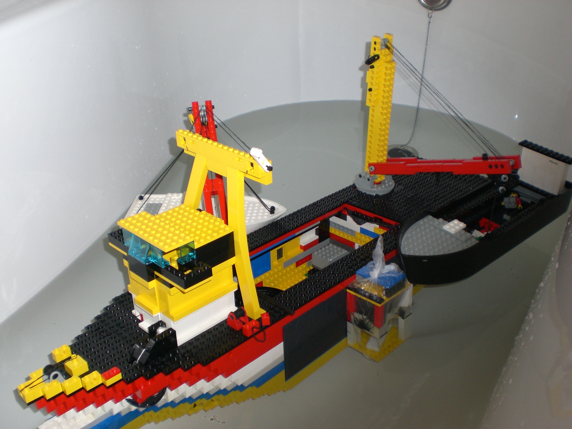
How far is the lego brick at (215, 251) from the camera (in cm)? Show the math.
Endpoints: (196, 261), (234, 243)
Real size ≈ 4.0 cm
Apparent size = sqrt((234 - 196)^2 + (261 - 243)^2) = 42 px
Focal length ≈ 630 px
Distance from the camera = focal length * real size / apparent size = 630 * 4.0 / 42 = 60.0 cm
